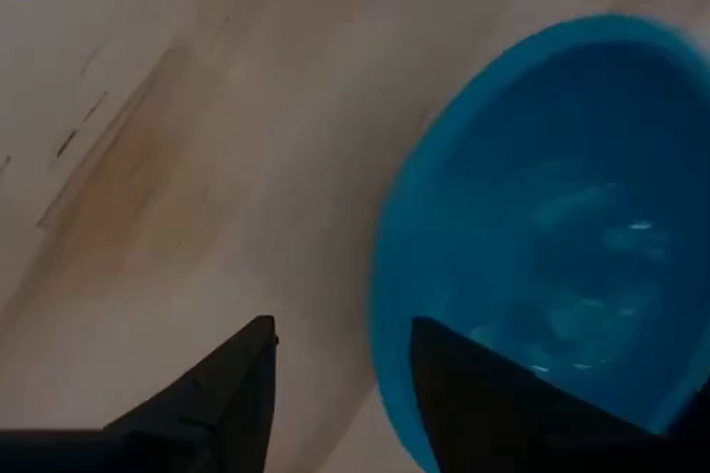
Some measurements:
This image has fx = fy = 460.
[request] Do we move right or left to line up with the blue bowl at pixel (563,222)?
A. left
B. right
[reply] B
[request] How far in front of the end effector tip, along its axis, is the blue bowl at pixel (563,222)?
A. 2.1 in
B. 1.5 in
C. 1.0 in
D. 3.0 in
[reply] D
